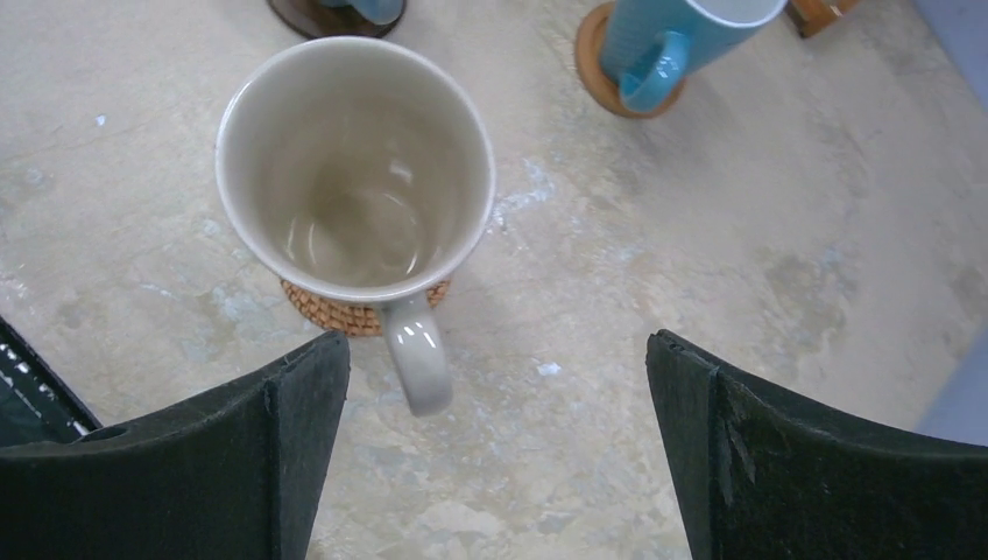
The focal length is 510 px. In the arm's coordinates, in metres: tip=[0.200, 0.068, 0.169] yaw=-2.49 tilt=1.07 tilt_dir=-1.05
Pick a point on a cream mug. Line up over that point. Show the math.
Cream mug: pixel (354, 156)
Where the gripper would land: (438, 355)
Offset right in the picture ≈ -0.050 m
Offset up in the picture ≈ 0.092 m
Picture right, in the arm's axes = (cos(yaw), sin(yaw)) = (cos(-2.49), sin(-2.49)) = (-0.795, -0.606)
Picture up, in the arm's axes = (-sin(yaw), cos(yaw)) = (0.606, -0.795)
Move = offset right · picture right + offset up · picture up = -0.050 · (-0.795, -0.606) + 0.092 · (0.606, -0.795) = (0.096, -0.043) m
Goal = tip + move = (0.200, 0.068) + (0.096, -0.043) = (0.296, 0.025) m
Distance to move = √(0.096² + (-0.043)²) = 0.105 m
Lined up before moving (within 0.02 m)? 0.105 ≥ 0.02, so no
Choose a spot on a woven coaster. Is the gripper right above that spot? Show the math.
Woven coaster: pixel (338, 315)
Where the gripper would land: (438, 355)
Offset right in the picture ≈ -0.059 m
Offset up in the picture ≈ 0.023 m
Picture right, in the arm's axes = (cos(yaw), sin(yaw)) = (cos(-2.49), sin(-2.49)) = (-0.795, -0.606)
Picture up, in the arm's axes = (-sin(yaw), cos(yaw)) = (0.606, -0.795)
Move = offset right · picture right + offset up · picture up = -0.059 · (-0.795, -0.606) + 0.023 · (0.606, -0.795) = (0.061, 0.017) m
Goal = tip + move = (0.200, 0.068) + (0.061, 0.017) = (0.261, 0.085) m
Distance to move = √(0.061² + 0.017²) = 0.063 m
Lined up (within 0.02 m)? 0.063 ≥ 0.02, so no
